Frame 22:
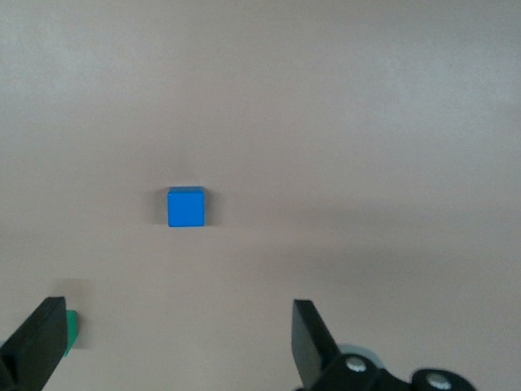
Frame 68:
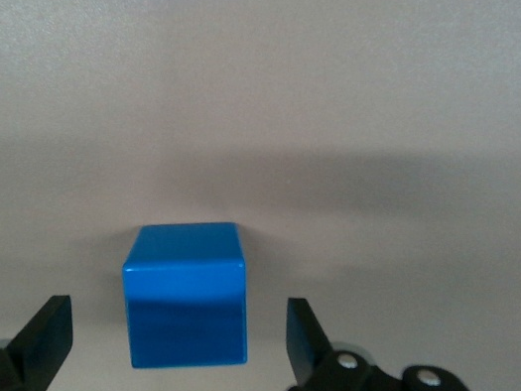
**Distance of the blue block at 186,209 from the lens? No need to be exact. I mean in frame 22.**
Approximately 21 in.

